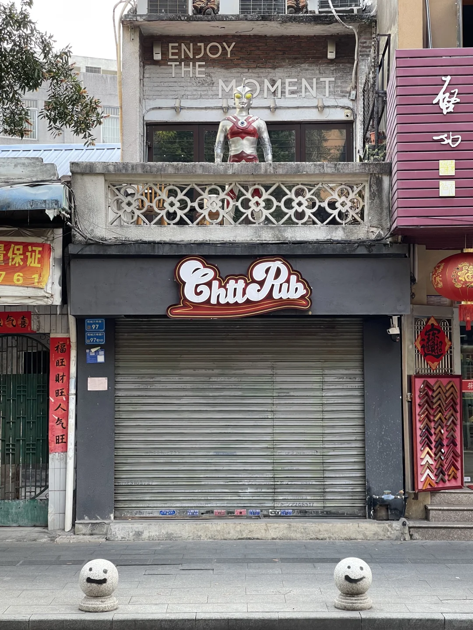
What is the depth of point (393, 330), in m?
12.250
